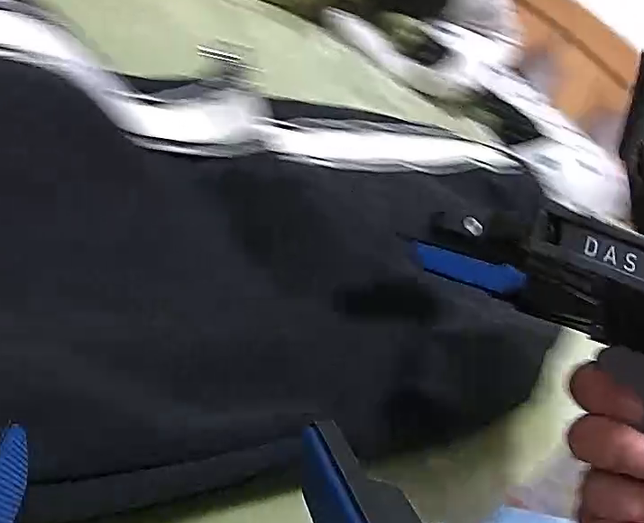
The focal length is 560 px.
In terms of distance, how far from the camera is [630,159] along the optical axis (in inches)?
10.22

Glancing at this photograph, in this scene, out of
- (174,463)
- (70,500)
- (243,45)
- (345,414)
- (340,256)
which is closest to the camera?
(70,500)

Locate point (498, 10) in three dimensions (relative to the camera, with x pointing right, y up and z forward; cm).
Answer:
(35.7, 45.9, 93.7)

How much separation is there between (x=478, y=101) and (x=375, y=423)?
96.8 cm

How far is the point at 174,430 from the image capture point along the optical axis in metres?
0.159

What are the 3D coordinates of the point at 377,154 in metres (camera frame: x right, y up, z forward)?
(0.050, 0.090, 0.470)

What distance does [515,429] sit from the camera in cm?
34.6

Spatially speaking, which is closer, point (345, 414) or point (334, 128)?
point (345, 414)

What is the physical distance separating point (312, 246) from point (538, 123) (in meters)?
1.028

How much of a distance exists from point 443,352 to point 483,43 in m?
0.844

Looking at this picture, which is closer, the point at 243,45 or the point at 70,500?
the point at 70,500

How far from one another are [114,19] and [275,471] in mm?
421

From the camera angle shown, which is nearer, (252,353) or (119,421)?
(119,421)

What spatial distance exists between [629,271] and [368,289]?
127mm

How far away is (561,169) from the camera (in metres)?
0.986

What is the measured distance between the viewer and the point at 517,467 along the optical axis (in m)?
0.322

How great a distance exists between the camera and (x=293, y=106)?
0.439m

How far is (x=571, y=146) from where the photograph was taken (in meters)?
1.088

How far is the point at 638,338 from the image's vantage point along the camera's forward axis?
0.210 m

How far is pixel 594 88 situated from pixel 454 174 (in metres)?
1.004

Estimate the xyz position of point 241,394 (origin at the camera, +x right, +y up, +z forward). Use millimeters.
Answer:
(-28, -47, 192)

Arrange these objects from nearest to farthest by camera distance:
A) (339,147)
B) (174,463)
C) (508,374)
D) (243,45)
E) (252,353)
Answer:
(174,463)
(252,353)
(508,374)
(339,147)
(243,45)

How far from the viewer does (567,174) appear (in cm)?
98.3
